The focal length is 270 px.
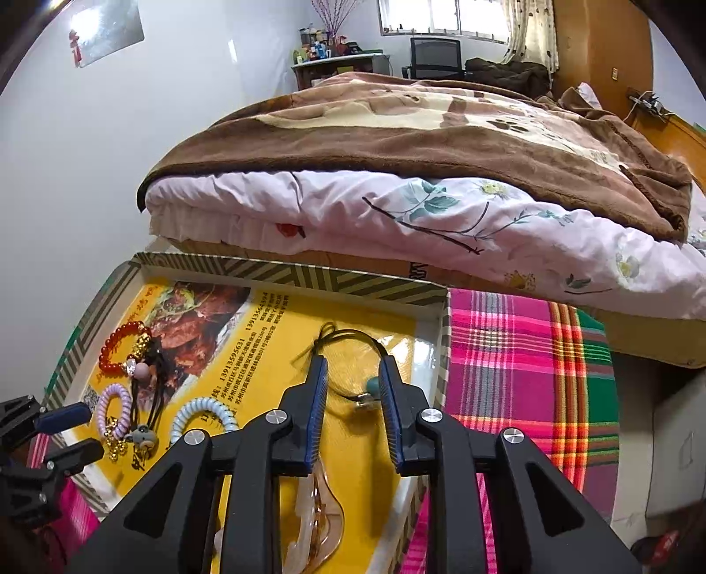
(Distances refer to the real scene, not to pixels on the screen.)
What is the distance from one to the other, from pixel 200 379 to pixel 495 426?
0.197m

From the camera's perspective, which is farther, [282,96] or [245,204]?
[282,96]

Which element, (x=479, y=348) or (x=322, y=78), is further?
(x=322, y=78)

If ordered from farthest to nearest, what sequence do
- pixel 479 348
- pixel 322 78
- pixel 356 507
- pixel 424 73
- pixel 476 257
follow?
pixel 322 78, pixel 424 73, pixel 476 257, pixel 479 348, pixel 356 507

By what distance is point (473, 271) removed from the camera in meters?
0.378

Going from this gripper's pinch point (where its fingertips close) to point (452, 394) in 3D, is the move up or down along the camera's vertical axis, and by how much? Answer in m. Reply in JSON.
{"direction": "down", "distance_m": 0.022}

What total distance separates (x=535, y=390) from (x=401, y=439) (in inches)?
4.81

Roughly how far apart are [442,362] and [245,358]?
129 mm

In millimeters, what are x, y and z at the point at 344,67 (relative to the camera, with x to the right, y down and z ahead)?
(-53, -1967, 1726)

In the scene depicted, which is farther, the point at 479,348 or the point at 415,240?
the point at 415,240

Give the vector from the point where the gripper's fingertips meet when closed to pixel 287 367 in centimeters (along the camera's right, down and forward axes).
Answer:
(-4.3, 0.9, 4.0)

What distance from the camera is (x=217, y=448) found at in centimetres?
6.6

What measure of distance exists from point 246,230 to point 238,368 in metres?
0.443

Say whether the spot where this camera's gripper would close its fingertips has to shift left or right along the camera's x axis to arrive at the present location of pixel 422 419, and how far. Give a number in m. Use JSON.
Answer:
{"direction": "right", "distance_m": 0.021}

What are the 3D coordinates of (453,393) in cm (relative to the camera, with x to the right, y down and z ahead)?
(6.1, 5.8, 14.7)

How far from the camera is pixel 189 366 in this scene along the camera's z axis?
0.576ft

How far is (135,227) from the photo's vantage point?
1.032 m

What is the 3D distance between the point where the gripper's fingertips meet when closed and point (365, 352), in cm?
4.2

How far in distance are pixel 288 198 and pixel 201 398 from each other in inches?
15.23

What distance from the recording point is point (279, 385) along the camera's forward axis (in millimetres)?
161

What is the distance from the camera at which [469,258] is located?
14.40 inches

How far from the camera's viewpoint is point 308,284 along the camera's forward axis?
7.48 inches

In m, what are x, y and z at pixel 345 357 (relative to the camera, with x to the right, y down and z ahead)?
(-0.004, 0.039, 0.170)

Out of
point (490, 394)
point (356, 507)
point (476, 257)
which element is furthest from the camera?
point (476, 257)

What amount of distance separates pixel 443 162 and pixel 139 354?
514 millimetres

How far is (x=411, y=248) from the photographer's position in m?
0.399

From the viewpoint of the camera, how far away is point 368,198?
0.400m
